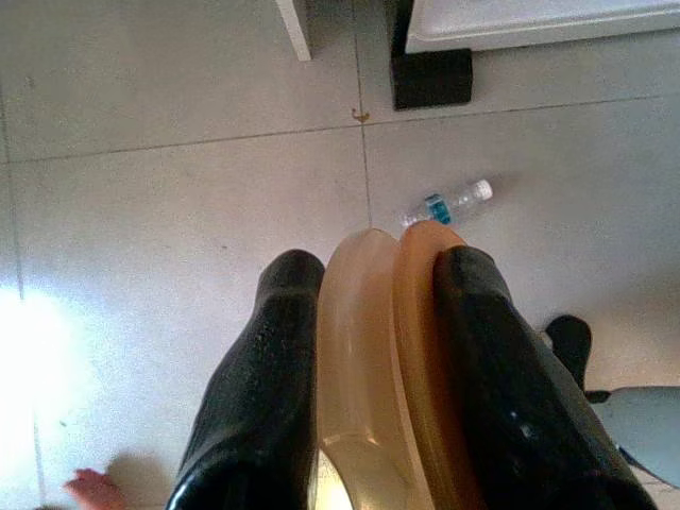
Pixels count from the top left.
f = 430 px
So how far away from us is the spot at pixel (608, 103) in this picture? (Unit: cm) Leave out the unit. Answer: 61.3
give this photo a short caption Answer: A gripper hangs over a pale tiled floor with a small item lying on it.
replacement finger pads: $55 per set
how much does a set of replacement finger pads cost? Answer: $55 per set
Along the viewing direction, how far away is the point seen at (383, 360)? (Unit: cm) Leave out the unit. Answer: 7.5
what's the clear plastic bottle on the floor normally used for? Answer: holding water or another drink
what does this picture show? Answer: a downward view past a gripper with black and translucent amber fingers, over a grey tiled floor with a plastic bottle, a dark shoe and some furniture edges.
